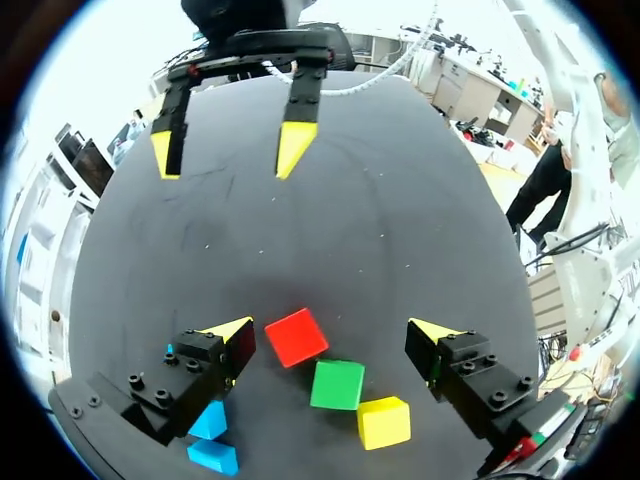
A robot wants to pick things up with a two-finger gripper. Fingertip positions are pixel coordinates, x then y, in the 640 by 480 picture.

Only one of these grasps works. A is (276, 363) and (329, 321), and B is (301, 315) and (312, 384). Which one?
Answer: A

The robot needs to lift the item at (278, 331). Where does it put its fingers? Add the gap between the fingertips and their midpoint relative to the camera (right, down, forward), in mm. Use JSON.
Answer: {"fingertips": [[268, 353], [332, 322]], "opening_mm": 53, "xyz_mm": [-21, 68, 141]}

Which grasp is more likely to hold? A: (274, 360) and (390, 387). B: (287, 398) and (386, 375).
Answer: B

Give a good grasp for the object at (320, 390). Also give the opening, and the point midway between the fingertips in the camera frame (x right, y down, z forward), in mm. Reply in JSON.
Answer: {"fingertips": [[302, 384], [368, 374]], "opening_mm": 48, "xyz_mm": [4, 96, 128]}

